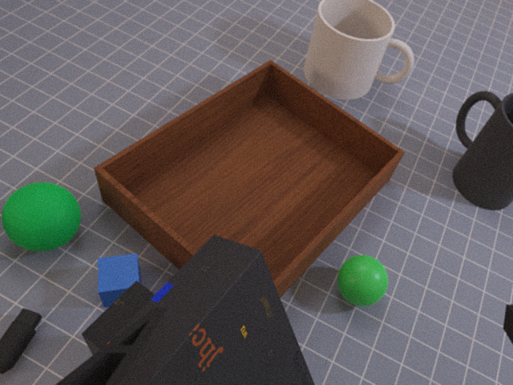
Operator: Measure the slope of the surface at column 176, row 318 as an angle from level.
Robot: 29 degrees.
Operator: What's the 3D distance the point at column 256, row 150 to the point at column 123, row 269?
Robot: 7.4 inches.
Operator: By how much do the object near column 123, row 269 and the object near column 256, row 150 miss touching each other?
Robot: 0.9 inches.
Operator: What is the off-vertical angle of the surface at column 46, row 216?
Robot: 53 degrees.
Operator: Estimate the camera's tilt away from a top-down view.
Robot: 37 degrees.
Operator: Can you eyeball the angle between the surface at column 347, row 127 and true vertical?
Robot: 0 degrees.
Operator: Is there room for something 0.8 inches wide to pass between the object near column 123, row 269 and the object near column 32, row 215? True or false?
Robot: True.
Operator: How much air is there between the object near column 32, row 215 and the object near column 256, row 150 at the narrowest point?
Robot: 0.9 inches.
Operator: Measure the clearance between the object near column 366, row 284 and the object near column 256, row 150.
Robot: 0.9 inches.
